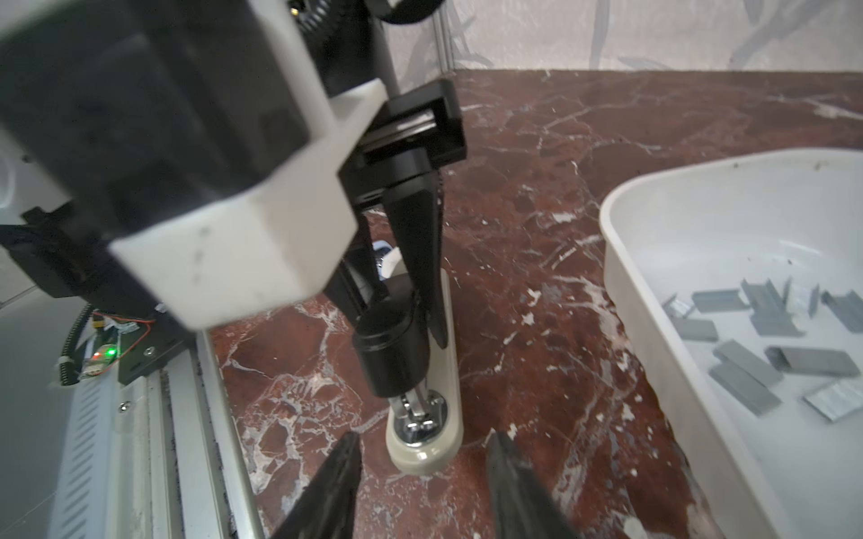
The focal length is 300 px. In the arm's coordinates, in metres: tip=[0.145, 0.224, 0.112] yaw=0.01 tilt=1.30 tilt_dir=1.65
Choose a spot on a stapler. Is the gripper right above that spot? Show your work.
Stapler: at (423, 439)
Going straight down, the gripper lands at: (417, 445)
Gap right in the image: about -0.009 m
Gap up in the image: about 0.017 m
Image right, in the arm's axes = (cos(yaw), sin(yaw)) = (cos(0.01), sin(0.01)) = (1.000, 0.010)
Image up, in the arm's axes = (-sin(yaw), cos(yaw)) = (-0.010, 1.000)
Move = gap right * image right + gap up * image up = -0.009 * (1.000, 0.010) + 0.017 * (-0.010, 1.000) = (-0.009, 0.017) m
Goal = tip + move = (0.145, 0.224) + (-0.009, 0.017) = (0.136, 0.241) m
Distance to move = sqrt((-0.009)^2 + 0.017^2) = 0.019 m
Lined up (within 0.02 m)? 0.019 < 0.02, so yes
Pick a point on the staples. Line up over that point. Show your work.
Staples: at (749, 362)
Going straight down, the gripper lands at: (417, 445)
Gap right in the image: about 0.171 m
Gap up in the image: about 0.057 m
Image right, in the arm's axes = (cos(yaw), sin(yaw)) = (cos(0.01), sin(0.01)) = (1.000, 0.010)
Image up, in the arm's axes = (-sin(yaw), cos(yaw)) = (-0.010, 1.000)
Move = gap right * image right + gap up * image up = 0.171 * (1.000, 0.010) + 0.057 * (-0.010, 1.000) = (0.170, 0.059) m
Goal = tip + move = (0.145, 0.224) + (0.170, 0.059) = (0.315, 0.283) m
Distance to move = sqrt(0.170^2 + 0.059^2) = 0.180 m
Already lined up (within 0.02 m)? 0.180 >= 0.02, so no
